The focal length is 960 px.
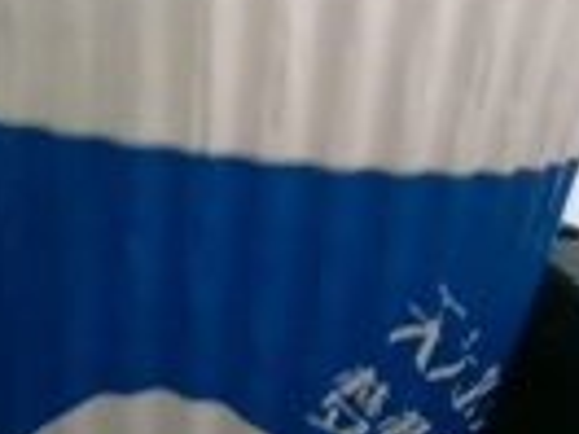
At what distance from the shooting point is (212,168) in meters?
0.062

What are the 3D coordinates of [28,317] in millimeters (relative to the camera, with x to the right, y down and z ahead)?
(-18, 7, 65)

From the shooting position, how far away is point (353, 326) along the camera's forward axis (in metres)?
0.070

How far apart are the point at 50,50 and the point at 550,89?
36 millimetres

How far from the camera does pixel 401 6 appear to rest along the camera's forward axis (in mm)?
63

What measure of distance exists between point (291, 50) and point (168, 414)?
0.027 metres

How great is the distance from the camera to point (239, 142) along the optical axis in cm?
6.2

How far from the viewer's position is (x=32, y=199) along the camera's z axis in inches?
2.42

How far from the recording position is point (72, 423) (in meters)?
0.067

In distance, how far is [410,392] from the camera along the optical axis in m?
0.077

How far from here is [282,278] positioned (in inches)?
2.62

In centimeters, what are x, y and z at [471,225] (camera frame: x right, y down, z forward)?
(1.2, 0.1, 7.4)

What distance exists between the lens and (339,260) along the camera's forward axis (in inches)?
2.66

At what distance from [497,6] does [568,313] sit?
3.5 cm

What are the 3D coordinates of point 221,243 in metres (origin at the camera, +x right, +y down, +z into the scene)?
(-0.005, 0.002, 0.064)

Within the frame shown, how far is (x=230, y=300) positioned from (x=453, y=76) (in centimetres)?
2.0
